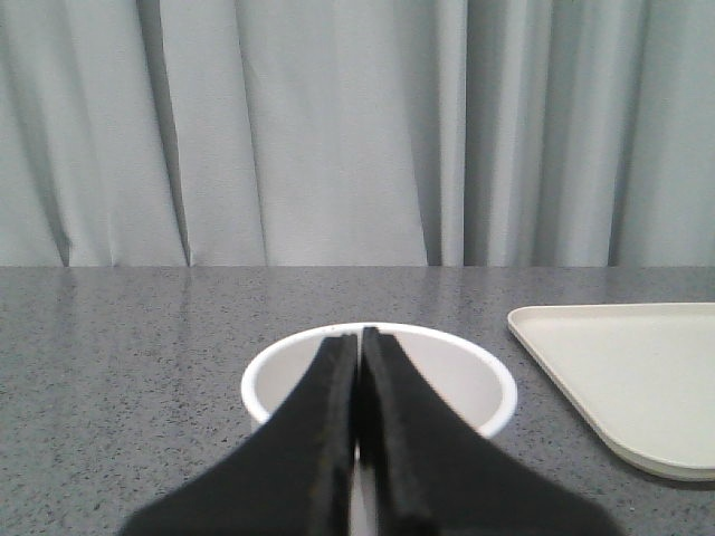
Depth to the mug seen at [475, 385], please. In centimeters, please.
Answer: 21 centimeters or so.
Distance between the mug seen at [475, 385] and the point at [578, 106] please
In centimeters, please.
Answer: They're about 51 centimeters apart.
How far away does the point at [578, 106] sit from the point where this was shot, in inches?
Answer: The point at [578, 106] sits about 25 inches away.
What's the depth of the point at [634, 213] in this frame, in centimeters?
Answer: I'd say 67 centimeters.
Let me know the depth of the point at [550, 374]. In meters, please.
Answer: Around 0.36 meters.
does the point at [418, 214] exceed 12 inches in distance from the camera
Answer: yep
